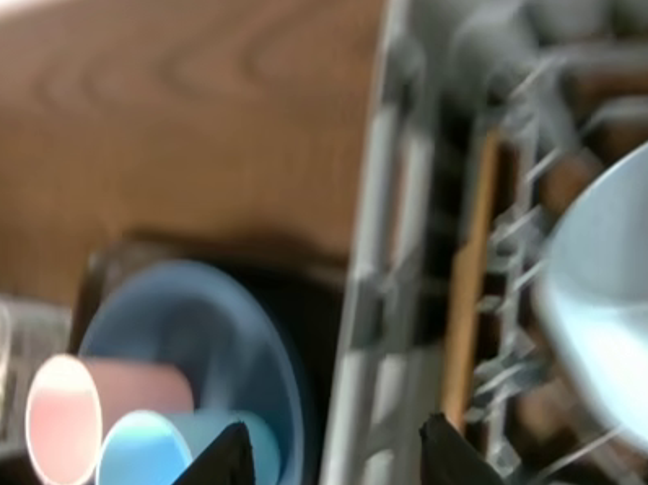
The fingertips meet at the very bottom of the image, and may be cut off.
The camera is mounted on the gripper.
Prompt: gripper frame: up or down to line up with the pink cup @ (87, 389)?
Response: It's down.

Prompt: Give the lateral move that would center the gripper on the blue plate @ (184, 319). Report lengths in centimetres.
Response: 10.1 cm left, more or less.

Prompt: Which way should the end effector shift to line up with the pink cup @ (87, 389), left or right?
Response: The pink cup @ (87, 389)? left.

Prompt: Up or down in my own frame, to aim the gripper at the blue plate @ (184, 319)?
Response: Move the gripper down.

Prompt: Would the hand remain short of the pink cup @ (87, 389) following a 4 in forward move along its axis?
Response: yes

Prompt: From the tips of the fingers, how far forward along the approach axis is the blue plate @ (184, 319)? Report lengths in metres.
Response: 0.254 m or so.

